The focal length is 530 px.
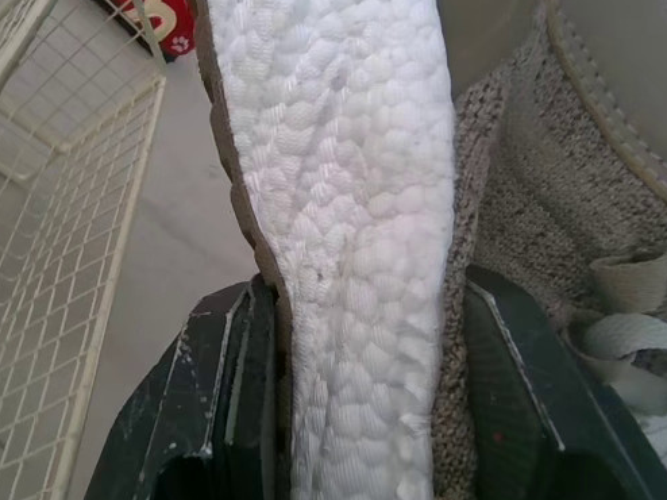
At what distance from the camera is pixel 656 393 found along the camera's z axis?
0.087m

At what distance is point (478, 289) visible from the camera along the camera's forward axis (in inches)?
2.90

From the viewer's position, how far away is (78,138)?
33.8cm

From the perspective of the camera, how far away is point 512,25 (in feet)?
0.275

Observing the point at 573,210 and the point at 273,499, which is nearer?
the point at 273,499

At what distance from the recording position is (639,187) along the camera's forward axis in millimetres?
94

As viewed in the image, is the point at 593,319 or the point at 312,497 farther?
the point at 593,319

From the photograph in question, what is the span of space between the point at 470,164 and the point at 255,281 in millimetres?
37

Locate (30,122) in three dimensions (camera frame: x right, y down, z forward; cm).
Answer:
(-18.5, -7.8, 31.2)

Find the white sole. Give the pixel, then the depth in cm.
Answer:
(338, 199), 7.8 cm

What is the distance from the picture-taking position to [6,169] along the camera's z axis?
28.3cm

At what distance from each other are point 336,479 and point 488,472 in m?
0.019

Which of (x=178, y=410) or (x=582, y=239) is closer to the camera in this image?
(x=178, y=410)

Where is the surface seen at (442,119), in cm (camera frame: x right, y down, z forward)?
(1.5, -1.8, 7.6)

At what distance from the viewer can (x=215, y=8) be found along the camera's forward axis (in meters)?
0.082

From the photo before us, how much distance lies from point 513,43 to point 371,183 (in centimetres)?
3.3

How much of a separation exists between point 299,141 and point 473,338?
0.038m

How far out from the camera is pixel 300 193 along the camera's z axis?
7.9 centimetres
